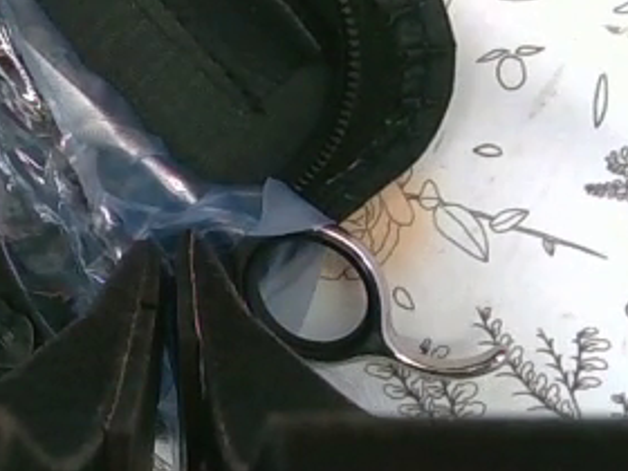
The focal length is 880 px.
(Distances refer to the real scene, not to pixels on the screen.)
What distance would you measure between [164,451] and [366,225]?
0.057 m

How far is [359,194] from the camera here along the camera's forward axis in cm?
15.2

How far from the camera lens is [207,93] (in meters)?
0.148

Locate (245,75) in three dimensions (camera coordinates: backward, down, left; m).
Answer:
(-0.149, -0.027, 0.012)

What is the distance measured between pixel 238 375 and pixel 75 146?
0.072 m

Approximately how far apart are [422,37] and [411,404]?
2.59 inches

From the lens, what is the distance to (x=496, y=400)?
6.44 inches

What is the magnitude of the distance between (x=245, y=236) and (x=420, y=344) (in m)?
0.039

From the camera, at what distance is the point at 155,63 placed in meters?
0.147

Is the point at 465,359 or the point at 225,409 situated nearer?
the point at 225,409

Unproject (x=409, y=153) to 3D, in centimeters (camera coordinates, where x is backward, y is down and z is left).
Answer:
(-15.1, -1.4, -1.6)

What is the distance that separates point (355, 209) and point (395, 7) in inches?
1.37

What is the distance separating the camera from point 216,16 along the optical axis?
146mm

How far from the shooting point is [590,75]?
148 mm

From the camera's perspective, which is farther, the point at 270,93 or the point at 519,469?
the point at 270,93

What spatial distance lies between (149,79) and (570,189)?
73 mm

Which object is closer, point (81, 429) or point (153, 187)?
point (81, 429)

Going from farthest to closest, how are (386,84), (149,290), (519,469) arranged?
(386,84) > (149,290) > (519,469)

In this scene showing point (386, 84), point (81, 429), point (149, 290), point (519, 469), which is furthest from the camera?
point (386, 84)

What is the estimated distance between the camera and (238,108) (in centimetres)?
14.9

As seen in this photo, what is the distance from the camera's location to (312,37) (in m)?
0.144

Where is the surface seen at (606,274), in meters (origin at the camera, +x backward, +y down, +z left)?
(-0.156, 0.006, -0.048)

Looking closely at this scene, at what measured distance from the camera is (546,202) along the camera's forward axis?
0.154 meters
